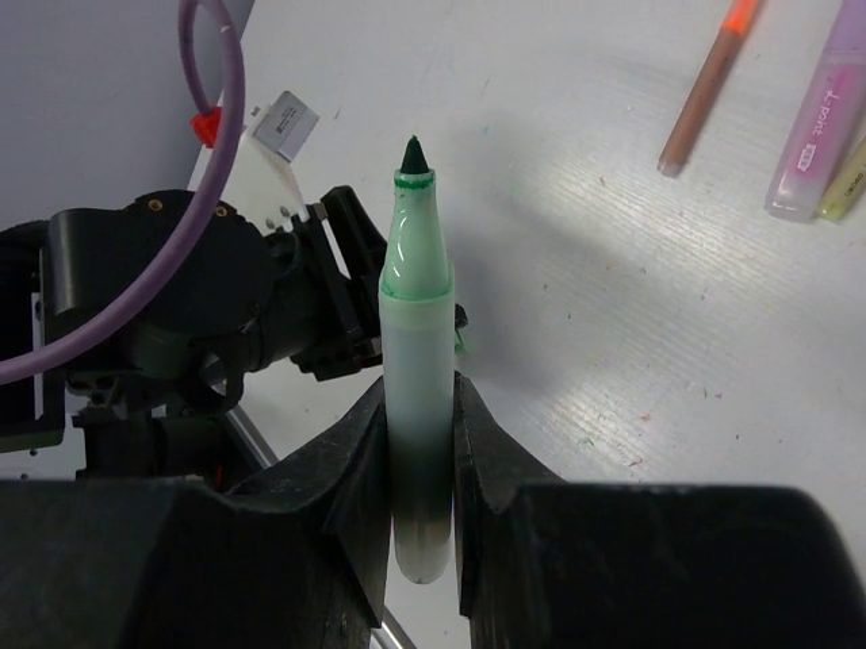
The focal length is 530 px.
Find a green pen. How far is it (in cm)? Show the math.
Location: (414, 311)
Edges: (384, 362), (455, 358)
Apparent span = √((455 − 384)² + (362 − 358)²) = 71 px
Physical span ≈ 1.4 cm
Depth = focal length × physical span ÷ apparent span = 530 × 1.4 ÷ 71 = 10.5 cm
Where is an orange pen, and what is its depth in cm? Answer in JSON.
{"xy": [707, 88], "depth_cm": 29.4}
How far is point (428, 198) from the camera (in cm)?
9.1
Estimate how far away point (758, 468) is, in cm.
27.3
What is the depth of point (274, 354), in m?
0.272
